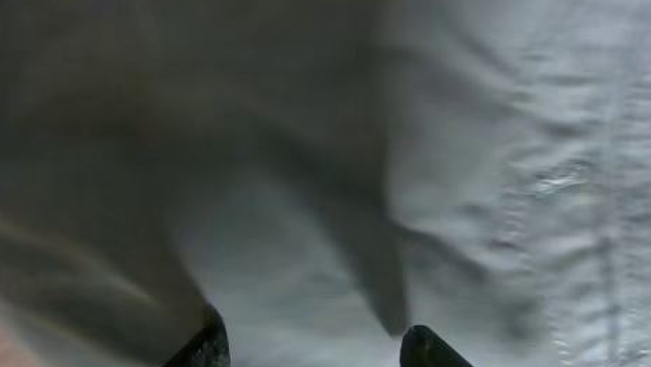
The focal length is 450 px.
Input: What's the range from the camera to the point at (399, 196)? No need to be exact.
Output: 14 cm
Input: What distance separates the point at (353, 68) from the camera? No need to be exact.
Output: 12 cm
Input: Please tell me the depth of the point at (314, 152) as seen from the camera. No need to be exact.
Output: 13 cm
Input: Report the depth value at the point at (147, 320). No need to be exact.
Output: 13 cm
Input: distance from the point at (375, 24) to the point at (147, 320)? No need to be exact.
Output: 11 cm
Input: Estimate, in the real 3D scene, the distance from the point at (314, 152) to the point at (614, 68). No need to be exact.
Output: 10 cm
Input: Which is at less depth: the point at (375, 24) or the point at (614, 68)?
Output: The point at (375, 24)
